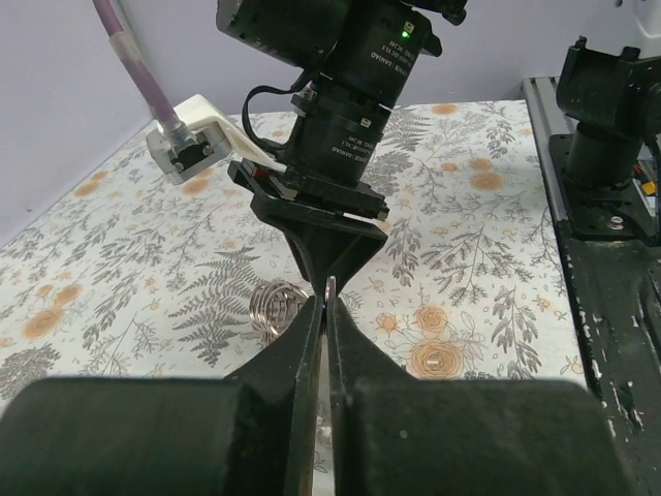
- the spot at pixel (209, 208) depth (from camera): 0.546 m.
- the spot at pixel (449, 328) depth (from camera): 0.345 m.
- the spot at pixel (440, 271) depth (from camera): 0.395 m.
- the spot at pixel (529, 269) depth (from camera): 0.377 m.
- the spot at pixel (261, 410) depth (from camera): 0.043 m.
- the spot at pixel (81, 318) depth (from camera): 0.426 m.
